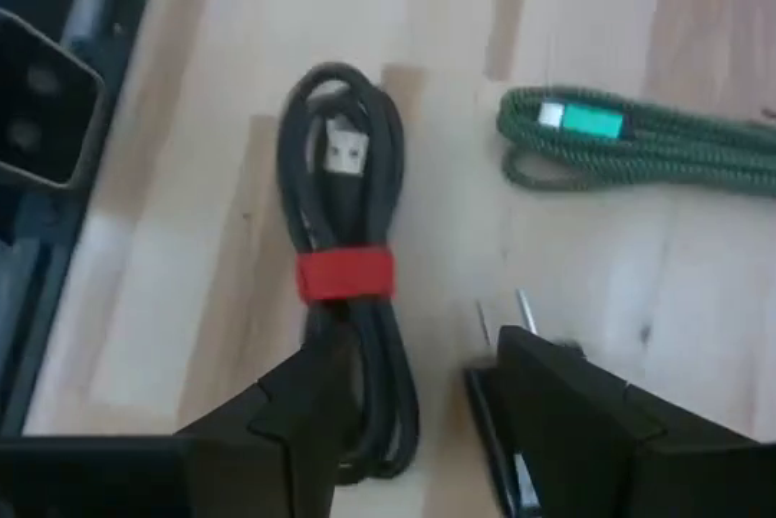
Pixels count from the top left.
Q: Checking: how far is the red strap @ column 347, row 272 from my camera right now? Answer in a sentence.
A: The camera is 12.9 cm from the red strap @ column 347, row 272.
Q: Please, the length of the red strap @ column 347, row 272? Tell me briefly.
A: About 2.7 cm.
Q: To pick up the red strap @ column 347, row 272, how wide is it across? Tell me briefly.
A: About 1.3 cm, judging by the image.
